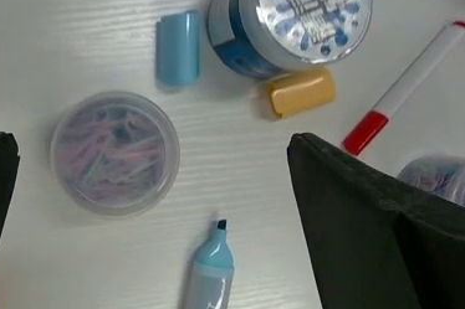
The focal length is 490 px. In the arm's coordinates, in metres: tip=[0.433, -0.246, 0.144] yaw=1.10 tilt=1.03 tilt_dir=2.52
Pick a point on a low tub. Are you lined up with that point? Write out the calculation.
Low tub: pixel (115, 153)
Spot straight below the gripper: (117, 144)
Offset right in the picture ~ -0.001 m
Offset up in the picture ~ -0.004 m
Picture right, in the arm's axes = (cos(yaw), sin(yaw)) = (cos(1.10), sin(1.10)) = (0.454, 0.891)
Picture up, in the arm's axes = (-sin(yaw), cos(yaw)) = (-0.891, 0.454)
Move = offset right * picture right + offset up * picture up = -0.001 * (0.454, 0.891) + (-0.004) * (-0.891, 0.454) = (0.003, -0.003) m
Goal = tip + move = (0.433, -0.246) + (0.003, -0.003) = (0.436, -0.249) m
Distance to move = sqrt(0.003**2 + (-0.003)**2) = 0.004 m
Lined up (within 0.02 m)? 0.004 < 0.02, so yes
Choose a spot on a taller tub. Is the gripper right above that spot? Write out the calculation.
Taller tub: pixel (297, 8)
Spot straight below the gripper: (117, 144)
Offset right in the picture ~ 0.081 m
Offset up in the picture ~ 0.063 m
Picture right, in the arm's axes = (cos(yaw), sin(yaw)) = (cos(1.10), sin(1.10)) = (0.454, 0.891)
Picture up, in the arm's axes = (-sin(yaw), cos(yaw)) = (-0.891, 0.454)
Move = offset right * picture right + offset up * picture up = 0.081 * (0.454, 0.891) + 0.063 * (-0.891, 0.454) = (-0.019, 0.101) m
Goal = tip + move = (0.433, -0.246) + (-0.019, 0.101) = (0.414, -0.145) m
Distance to move = sqrt((-0.019)**2 + 0.101**2) = 0.103 m
Lined up (within 0.02 m)? 0.103 >= 0.02, so no
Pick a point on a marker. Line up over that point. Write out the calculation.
Marker: pixel (204, 299)
Spot straight below the gripper: (117, 144)
Offset right in the picture ~ 0.054 m
Offset up in the picture ~ -0.085 m
Picture right, in the arm's axes = (cos(yaw), sin(yaw)) = (cos(1.10), sin(1.10)) = (0.454, 0.891)
Picture up, in the arm's axes = (-sin(yaw), cos(yaw)) = (-0.891, 0.454)
Move = offset right * picture right + offset up * picture up = 0.054 * (0.454, 0.891) + (-0.085) * (-0.891, 0.454) = (0.100, 0.010) m
Goal = tip + move = (0.433, -0.246) + (0.100, 0.010) = (0.533, -0.236) m
Distance to move = sqrt(0.100**2 + 0.010**2) = 0.100 m
Lined up to begin with (within 0.02 m)? 0.100 >= 0.02, so no
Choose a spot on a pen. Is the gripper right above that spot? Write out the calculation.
Pen: pixel (405, 88)
Spot straight below the gripper: (117, 144)
Offset right in the picture ~ 0.195 m
Offset up in the picture ~ 0.035 m
Picture right, in the arm's axes = (cos(yaw), sin(yaw)) = (cos(1.10), sin(1.10)) = (0.454, 0.891)
Picture up, in the arm's axes = (-sin(yaw), cos(yaw)) = (-0.891, 0.454)
Move = offset right * picture right + offset up * picture up = 0.195 * (0.454, 0.891) + 0.035 * (-0.891, 0.454) = (0.057, 0.190) m
Goal = tip + move = (0.433, -0.246) + (0.057, 0.190) = (0.490, -0.056) m
Distance to move = sqrt(0.057**2 + 0.190**2) = 0.198 m
Lined up (within 0.02 m)? 0.198 >= 0.02, so no
